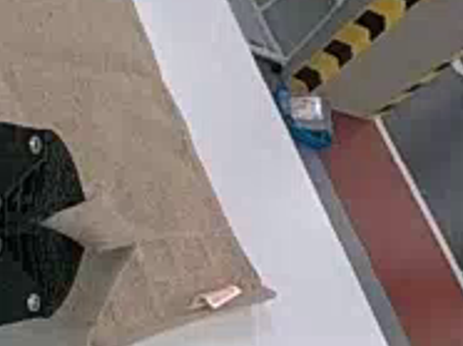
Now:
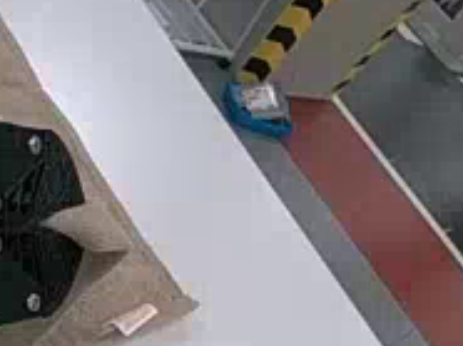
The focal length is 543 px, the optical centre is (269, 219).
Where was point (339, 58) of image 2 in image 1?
[390, 82]
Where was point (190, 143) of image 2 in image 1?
[264, 165]
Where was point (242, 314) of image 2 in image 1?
[294, 345]
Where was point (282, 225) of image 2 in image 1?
[337, 260]
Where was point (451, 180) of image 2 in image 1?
out of view
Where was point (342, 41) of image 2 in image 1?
[396, 65]
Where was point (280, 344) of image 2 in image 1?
out of view
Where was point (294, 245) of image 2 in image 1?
[346, 281]
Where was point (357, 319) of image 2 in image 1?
out of view
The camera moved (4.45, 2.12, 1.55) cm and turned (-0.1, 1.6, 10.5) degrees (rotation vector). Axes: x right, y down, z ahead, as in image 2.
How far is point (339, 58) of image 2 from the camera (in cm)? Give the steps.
Same point in image 1: (390, 82)
Lens distortion: small
With the camera's turn undone = (390, 82) rotated by (0.1, -1.6, -10.5) degrees = (347, 63)
Disparity in x = 347 − 339 = 8 px, too small to triangulate
Depth by eye ≈ 281.1 cm
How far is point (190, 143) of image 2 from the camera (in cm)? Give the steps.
Same point in image 1: (264, 165)
Lens distortion: small
With the camera's turn undone = (264, 165) rotated by (0.1, -1.6, -10.5) degrees = (239, 167)
Disparity in x = 239 − 190 = 49 px
Pixels from centre = 239 − 269 = -30 px
Depth = (focal length × move right − pixels from centre × move ahead) ÷ disparity = (543 × 4.45 − (-30) × 1.55) ÷ 49 = (2416.35 − (-46.5)) ÷ 49 = 2462.85 ÷ 49 = 50.3 cm
